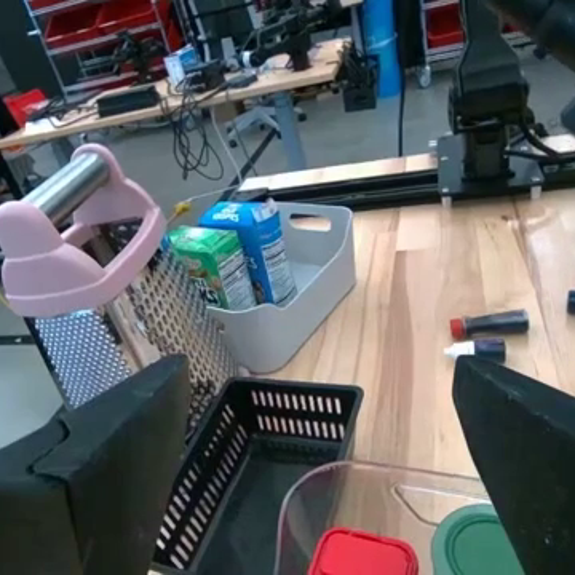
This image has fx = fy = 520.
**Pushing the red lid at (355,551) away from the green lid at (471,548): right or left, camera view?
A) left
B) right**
A)

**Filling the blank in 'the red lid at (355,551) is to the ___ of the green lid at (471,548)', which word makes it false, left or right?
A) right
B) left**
A)

